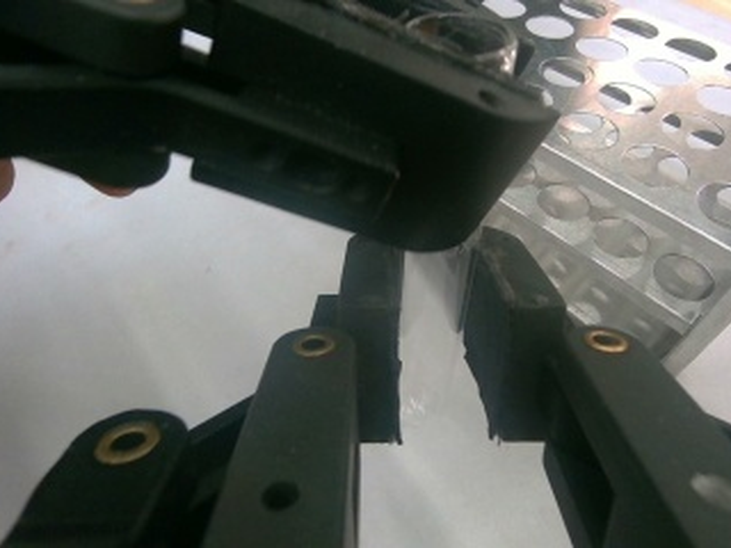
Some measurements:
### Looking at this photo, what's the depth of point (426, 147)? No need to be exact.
6 cm

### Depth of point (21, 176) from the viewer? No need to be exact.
26 cm

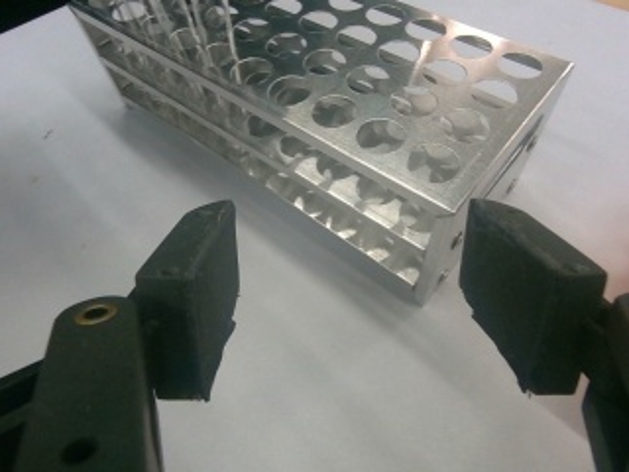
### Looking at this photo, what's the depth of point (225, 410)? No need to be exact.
18 cm

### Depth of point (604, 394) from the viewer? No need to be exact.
7 cm

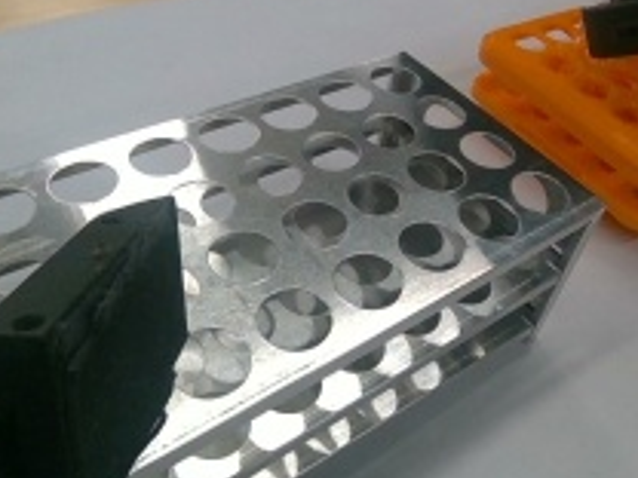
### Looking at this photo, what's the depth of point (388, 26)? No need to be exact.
42 cm

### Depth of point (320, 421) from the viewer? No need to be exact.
18 cm

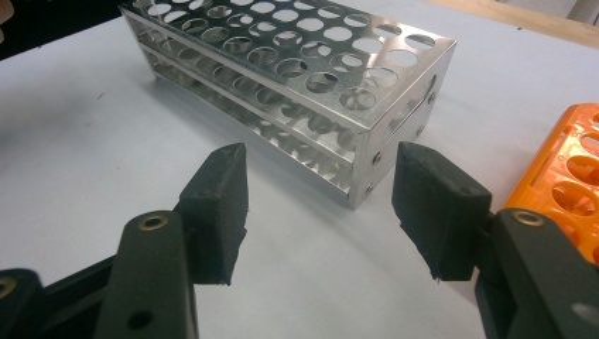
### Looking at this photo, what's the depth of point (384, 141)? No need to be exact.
18 cm

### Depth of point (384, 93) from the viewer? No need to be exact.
16 cm

